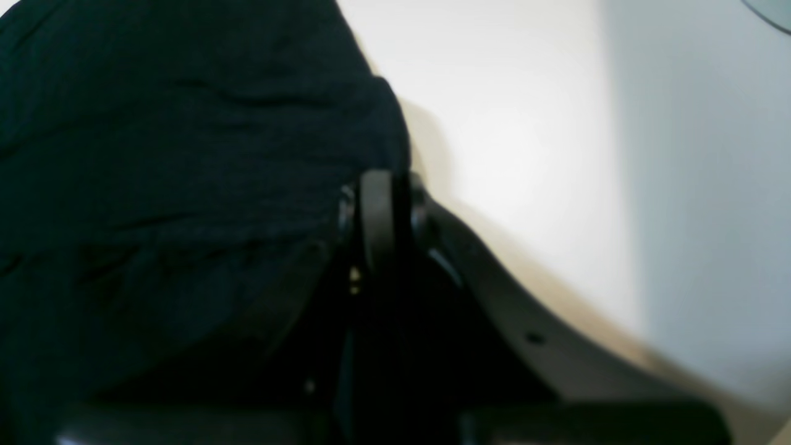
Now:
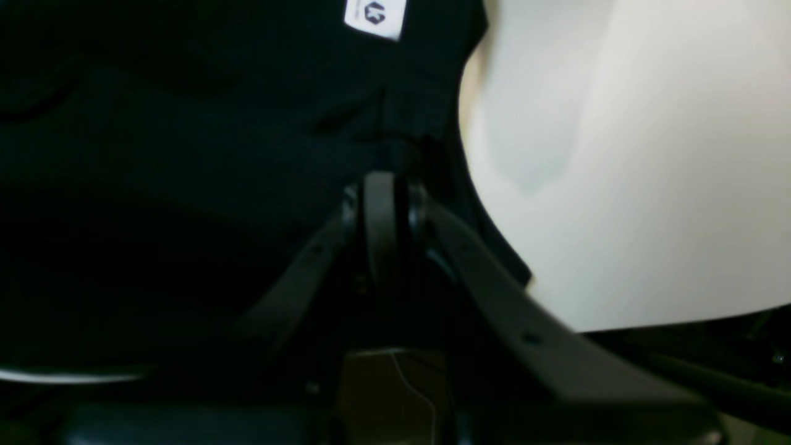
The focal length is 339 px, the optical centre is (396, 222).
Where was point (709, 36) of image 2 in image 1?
out of view
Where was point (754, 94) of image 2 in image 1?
out of view
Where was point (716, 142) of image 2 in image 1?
out of view
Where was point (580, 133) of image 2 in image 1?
out of view
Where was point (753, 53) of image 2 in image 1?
out of view
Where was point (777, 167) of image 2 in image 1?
out of view
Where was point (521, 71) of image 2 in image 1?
out of view
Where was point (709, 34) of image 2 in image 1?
out of view
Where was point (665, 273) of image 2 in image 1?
out of view
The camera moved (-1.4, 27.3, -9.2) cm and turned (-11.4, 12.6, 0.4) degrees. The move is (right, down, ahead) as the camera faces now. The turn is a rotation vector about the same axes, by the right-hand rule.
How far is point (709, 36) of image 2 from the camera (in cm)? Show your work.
In image 1: out of view, so can't triangulate
Depth by eye ≈ 22.3 cm
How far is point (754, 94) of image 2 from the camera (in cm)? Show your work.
In image 1: out of view, so can't triangulate
Depth by eye ≈ 23.0 cm
